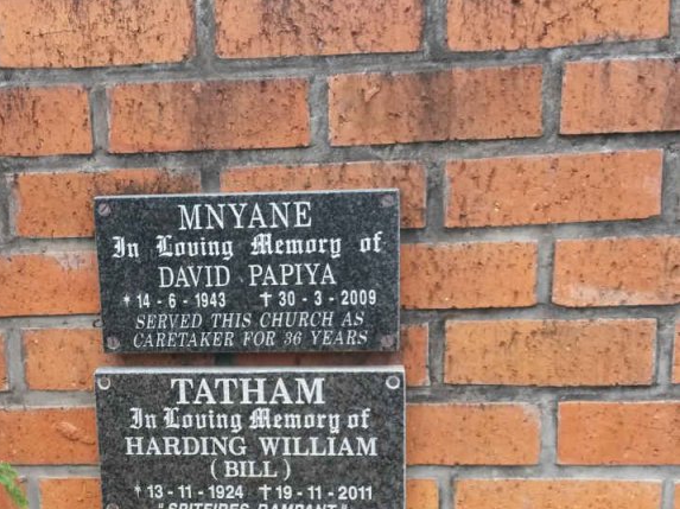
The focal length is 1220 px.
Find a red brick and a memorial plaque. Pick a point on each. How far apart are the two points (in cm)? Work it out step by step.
Red brick: pixel (558, 8), depth ≈ 117.6 cm
Memorial plaque: pixel (253, 446), depth ≈ 127.0 cm
Difference in the image plane ≈ 51.9 cm
Depth difference = 127.0 − 117.6 = 9.4 cm
Straight-line distance = √(difference in the image plane² + depth difference²) = √(51.9² + 9.4²) = 52.7 cm
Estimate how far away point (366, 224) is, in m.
1.203
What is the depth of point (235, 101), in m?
1.225
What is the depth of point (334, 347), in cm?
122.9
